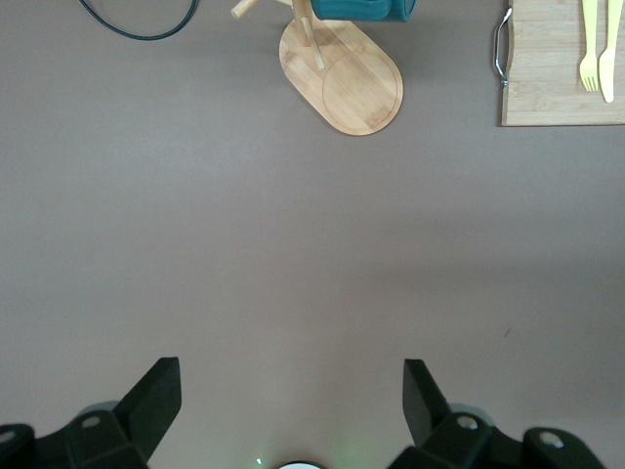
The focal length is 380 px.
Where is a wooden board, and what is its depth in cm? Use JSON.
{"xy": [356, 90], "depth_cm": 60.1}
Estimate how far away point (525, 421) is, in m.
0.701
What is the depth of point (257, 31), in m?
0.596
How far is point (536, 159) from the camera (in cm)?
62.6
